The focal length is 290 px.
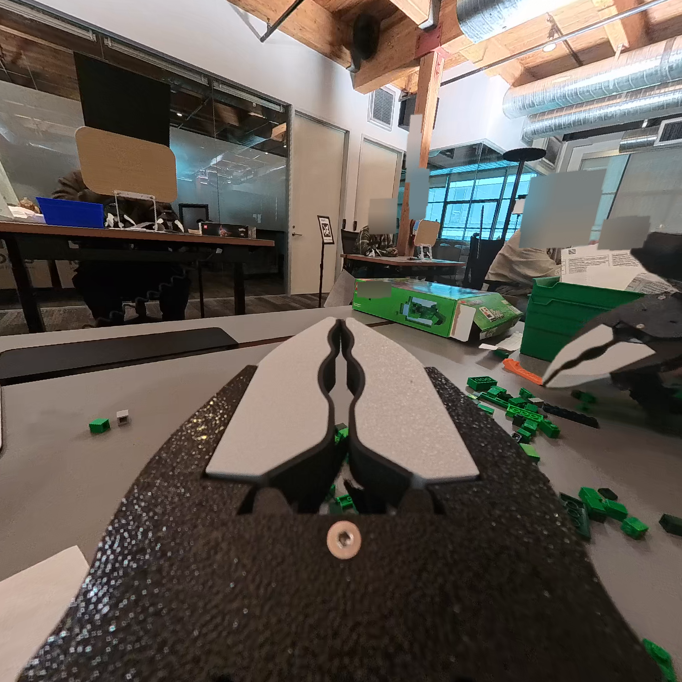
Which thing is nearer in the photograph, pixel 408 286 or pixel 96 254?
pixel 408 286

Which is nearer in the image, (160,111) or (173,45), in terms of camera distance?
(160,111)

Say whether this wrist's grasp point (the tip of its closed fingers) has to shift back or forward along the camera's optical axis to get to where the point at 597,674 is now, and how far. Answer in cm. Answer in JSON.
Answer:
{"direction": "back", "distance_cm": 10.7}

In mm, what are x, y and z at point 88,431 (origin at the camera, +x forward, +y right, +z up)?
(230, -203, -73)

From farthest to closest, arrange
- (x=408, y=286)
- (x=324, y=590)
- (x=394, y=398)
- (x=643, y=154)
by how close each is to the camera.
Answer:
(x=643, y=154), (x=408, y=286), (x=394, y=398), (x=324, y=590)

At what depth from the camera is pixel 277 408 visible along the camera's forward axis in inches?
3.14

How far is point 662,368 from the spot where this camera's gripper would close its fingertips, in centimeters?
32.0

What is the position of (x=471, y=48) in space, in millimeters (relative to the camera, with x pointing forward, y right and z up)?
(3461, 1575, 3542)

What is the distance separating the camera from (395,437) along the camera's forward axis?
0.072 metres

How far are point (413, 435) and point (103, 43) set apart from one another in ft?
13.879

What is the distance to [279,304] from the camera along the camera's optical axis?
3848 mm

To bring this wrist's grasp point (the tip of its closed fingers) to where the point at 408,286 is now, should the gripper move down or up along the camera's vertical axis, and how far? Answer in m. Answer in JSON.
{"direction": "up", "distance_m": 0.111}

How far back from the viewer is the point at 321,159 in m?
4.130

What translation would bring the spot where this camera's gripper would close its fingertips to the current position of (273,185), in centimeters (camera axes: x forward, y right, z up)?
(367.7, -89.9, 207.0)

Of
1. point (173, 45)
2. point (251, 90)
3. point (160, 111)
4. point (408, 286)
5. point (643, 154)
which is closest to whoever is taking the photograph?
point (408, 286)

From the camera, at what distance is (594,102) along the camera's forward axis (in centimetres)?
386.9

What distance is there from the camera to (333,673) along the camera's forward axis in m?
0.037

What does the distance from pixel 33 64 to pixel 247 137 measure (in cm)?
179.6

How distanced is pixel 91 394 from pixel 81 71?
4.538 ft

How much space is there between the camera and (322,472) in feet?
0.240

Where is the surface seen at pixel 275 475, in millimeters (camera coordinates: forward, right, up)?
(64, -15, -30)

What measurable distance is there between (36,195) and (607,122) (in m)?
6.783

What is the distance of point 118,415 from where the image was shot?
239 mm

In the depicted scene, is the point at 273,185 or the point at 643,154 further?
the point at 643,154

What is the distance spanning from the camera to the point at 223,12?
114.90 inches

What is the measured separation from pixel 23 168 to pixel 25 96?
0.568m

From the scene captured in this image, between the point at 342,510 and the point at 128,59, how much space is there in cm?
420.2
